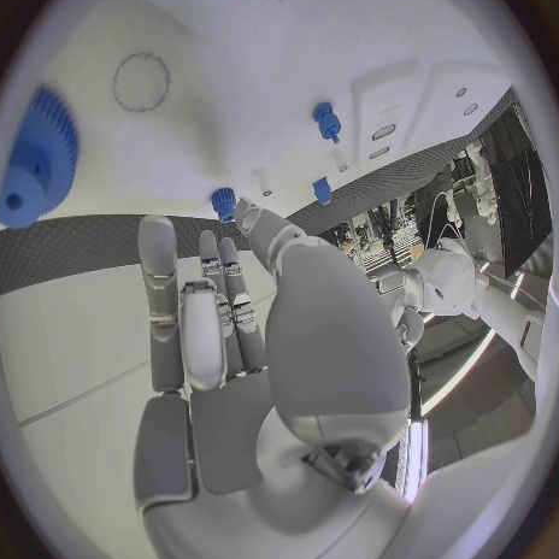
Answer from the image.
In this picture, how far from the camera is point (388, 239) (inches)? Approximately 25.0 in.
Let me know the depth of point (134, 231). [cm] Maybe 12.7 cm.
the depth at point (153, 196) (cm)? The camera is 9.8 cm from point (153, 196).
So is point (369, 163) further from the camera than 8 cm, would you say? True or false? true
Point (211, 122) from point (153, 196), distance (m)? approx 0.070 m
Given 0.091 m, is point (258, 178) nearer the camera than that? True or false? false
